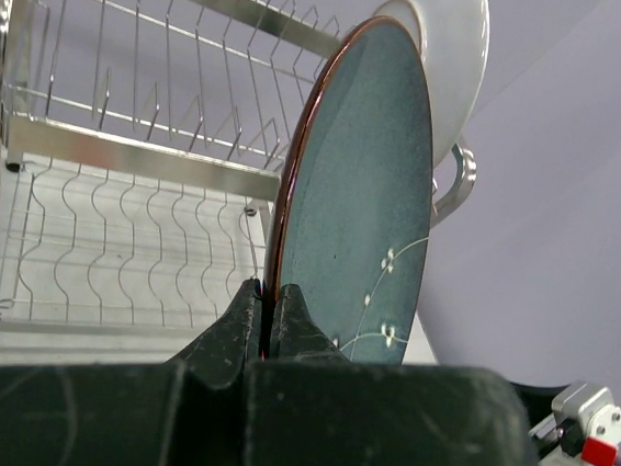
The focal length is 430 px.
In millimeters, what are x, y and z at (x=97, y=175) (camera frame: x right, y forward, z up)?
(-337, 666, 90)

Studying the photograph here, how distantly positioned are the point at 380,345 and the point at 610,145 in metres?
0.639

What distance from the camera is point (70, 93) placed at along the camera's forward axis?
1.973 feet

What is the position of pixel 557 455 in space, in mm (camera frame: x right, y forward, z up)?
(203, 354, -182)

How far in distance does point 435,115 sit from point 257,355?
1.074ft

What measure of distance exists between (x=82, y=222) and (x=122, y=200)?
2.93 inches

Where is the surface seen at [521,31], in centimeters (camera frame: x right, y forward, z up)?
(34.8, 72.8, 33.3)

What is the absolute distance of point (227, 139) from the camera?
2.523 ft

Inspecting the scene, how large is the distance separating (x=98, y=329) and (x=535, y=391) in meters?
0.514

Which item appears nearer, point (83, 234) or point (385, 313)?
point (385, 313)

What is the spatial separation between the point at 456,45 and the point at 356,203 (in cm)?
20.3

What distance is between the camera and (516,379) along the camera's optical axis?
77.8 cm

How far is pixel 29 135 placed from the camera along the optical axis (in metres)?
0.247

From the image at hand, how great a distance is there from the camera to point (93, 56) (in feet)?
1.856

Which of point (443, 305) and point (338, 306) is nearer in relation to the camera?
point (338, 306)

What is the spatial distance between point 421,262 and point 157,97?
512mm

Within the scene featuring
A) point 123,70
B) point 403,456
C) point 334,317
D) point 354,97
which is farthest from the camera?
point 123,70

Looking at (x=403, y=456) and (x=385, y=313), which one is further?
(x=385, y=313)

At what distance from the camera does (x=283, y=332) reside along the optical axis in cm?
9.5

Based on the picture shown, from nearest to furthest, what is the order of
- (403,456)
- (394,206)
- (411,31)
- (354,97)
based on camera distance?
(403,456)
(354,97)
(394,206)
(411,31)

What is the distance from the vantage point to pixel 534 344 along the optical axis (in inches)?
29.93

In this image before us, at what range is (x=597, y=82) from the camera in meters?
0.723

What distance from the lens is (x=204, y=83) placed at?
0.651 m
